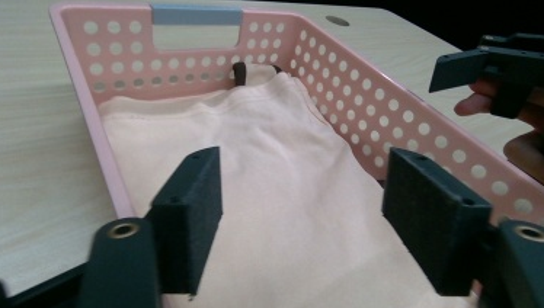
The camera sees the spot at pixel (146, 115) at a depth of 26 cm.
The camera sees the spot at pixel (220, 64) at a depth of 30 cm.
The camera sees the spot at pixel (243, 207) at a depth of 21 cm.
The camera sees the spot at pixel (360, 21) at a depth of 65 cm.
The camera sees the spot at pixel (463, 243) at a depth of 7 cm.
The camera sees the spot at pixel (128, 169) at a depth of 22 cm.
A straight line from the spot at pixel (146, 115) to the spot at pixel (13, 82) would be 12 cm long.
The estimated depth of the spot at pixel (13, 82) from the camera is 27 cm.
